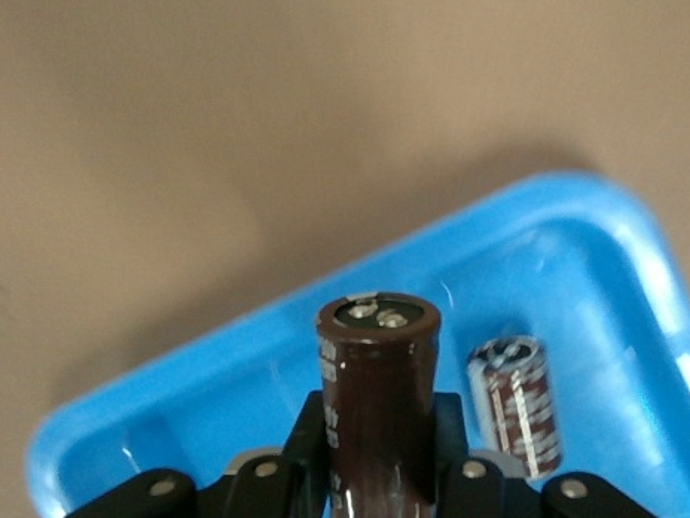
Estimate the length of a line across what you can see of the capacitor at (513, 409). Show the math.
Physical size ≈ 2.9 cm
Opposite edges: (476, 416), (554, 402)
Size in pixels = √((554 − 476)² + (416 − 402)²) = 79 px
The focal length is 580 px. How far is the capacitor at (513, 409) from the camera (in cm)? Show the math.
Depth = focal length × physical size ÷ size in pixels = 580 × 2.9 ÷ 79 = 21.3 cm
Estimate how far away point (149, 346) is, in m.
0.246
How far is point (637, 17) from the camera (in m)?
0.207
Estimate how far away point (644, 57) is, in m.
0.209
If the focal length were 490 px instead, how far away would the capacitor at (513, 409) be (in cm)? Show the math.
Depth = focal length × physical size ÷ size in pixels = 490 × 2.9 ÷ 79 = 18.0 cm
